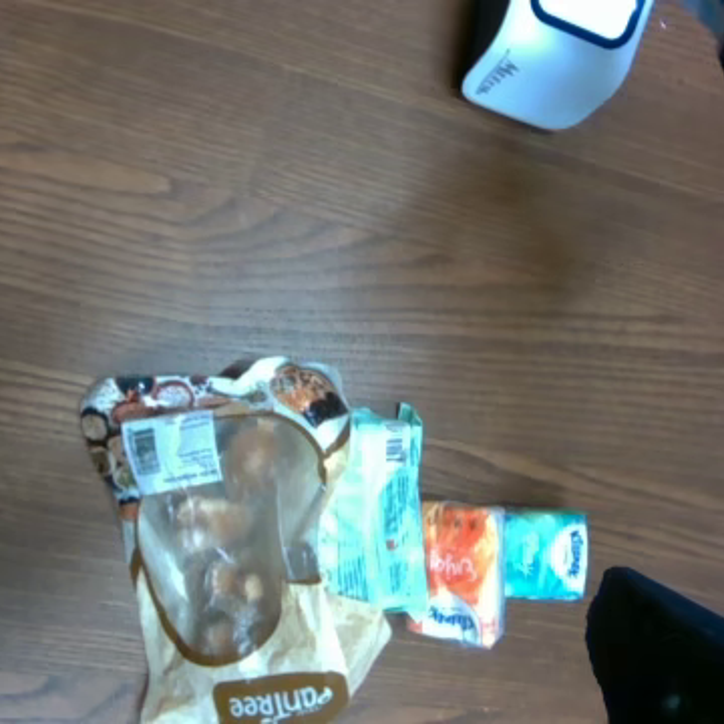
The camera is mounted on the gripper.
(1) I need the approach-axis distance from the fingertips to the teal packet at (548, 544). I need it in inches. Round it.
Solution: ~9 in
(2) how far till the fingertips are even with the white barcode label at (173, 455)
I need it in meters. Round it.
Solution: ~0.21 m
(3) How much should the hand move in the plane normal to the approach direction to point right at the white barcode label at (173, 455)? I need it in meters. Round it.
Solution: left 0.05 m, then down 0.12 m
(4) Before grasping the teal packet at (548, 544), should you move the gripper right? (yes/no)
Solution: yes
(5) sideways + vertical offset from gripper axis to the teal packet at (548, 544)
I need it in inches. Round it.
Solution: right 7 in, then down 8 in
